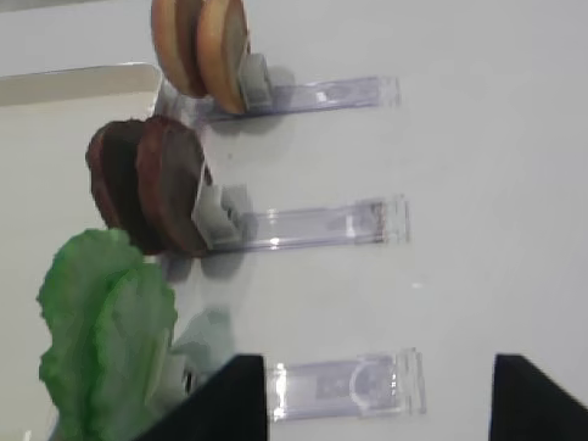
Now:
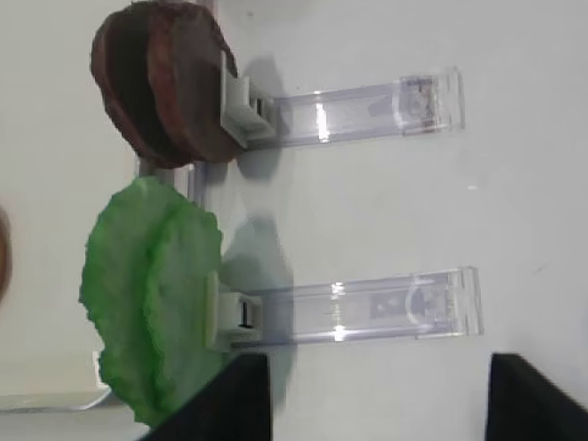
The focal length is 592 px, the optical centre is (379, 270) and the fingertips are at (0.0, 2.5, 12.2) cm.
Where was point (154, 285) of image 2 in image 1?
[109, 307]
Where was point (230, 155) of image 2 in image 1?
[197, 250]
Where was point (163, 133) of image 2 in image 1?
[140, 212]
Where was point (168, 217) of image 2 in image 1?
[133, 268]
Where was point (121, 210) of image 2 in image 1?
[92, 240]
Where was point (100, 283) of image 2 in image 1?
[61, 288]
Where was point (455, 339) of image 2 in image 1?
[399, 417]
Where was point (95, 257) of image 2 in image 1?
[61, 266]
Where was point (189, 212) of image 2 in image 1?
[152, 272]
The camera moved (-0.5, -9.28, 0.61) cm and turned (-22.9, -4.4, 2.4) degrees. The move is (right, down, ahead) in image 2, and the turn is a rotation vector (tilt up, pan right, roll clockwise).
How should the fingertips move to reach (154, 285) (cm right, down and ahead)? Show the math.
Same point in image 1: (109, 307)
Lens distortion: small
Corrected for the turn = (109, 307) rotated by (22.9, 4.4, -2.4) degrees = (147, 76)
Disparity in y = 76 - 285 = -209 px
Pixels from centre = 76 - 270 = -194 px
Depth = (focal length * move down - pixels from centre * move ahead) / disparity = (592 * (-9.28) - (-194) * 0.61) / (-209) = (-5493.76 - (-118.34)) / (-209) = -5375.42 / (-209) = 25.7 cm
Right of the camera = (x - centre x) * depth / focal length = (154 - 379) * 25.7 / 592 = -9.8 cm
Down from the camera = (y - centre y) * depth / focal length = (285 - 270) * 25.7 / 592 = 0.7 cm
Offset = (right, down, depth) - fingertips = (-9.8, 0.7, 25.7) - (0.0, 2.5, 12.2) = (-9.8, -1.8, 13.5) cm
Would the fingertips close on that exact spot? no
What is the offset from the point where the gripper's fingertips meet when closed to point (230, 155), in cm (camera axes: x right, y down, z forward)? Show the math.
Same point in image 1: (197, 250)
Lens distortion: small
Corrected for the turn = (197, 250) rotated by (22.9, 4.4, -2.4) degrees = (225, 7)
Disparity in y = 7 - 155 = -148 px
Pixels from centre = 7 - 270 = -263 px
Depth = (focal length * move down - pixels from centre * move ahead) / disparity = (592 * (-9.28) - (-263) * 0.61) / (-148) = (-5493.76 - (-160.43)) / (-148) = -5333.33 / (-148) = 36.0 cm
Right of the camera = (x - centre x) * depth / focal length = (230 - 379) * 36.0 / 592 = -9.1 cm
Down from the camera = (y - centre y) * depth / focal length = (155 - 270) * 36.0 / 592 = -7.0 cm
Offset = (right, down, depth) - fingertips = (-9.1, -7.0, 36.0) - (0.0, 2.5, 12.2) = (-9.1, -9.5, 23.8) cm
Would the fingertips close on that exact spot? no
